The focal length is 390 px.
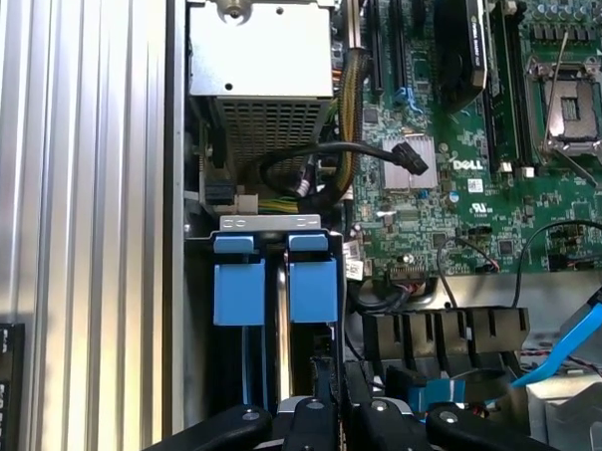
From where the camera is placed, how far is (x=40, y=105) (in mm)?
332

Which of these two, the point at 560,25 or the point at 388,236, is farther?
the point at 560,25

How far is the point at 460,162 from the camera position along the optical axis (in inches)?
13.14

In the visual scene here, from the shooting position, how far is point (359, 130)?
246mm

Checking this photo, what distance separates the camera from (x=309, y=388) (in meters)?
0.173

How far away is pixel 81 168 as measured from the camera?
0.329 m

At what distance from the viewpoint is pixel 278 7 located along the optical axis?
17.7 cm

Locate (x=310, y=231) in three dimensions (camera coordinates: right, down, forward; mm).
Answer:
(4, 3, 175)

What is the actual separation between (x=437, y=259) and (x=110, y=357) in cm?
27.3

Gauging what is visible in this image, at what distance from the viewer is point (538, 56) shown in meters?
0.352

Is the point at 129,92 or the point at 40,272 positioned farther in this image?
the point at 129,92

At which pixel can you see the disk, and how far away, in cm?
(312,291), 17.3 cm

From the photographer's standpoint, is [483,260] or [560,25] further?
[560,25]

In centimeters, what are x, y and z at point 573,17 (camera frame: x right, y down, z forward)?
(25.5, -19.5, 36.0)

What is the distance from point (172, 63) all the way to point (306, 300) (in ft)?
0.381

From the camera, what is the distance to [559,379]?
0.783 ft

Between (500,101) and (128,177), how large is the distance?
32.1cm

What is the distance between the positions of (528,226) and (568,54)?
6.63 inches
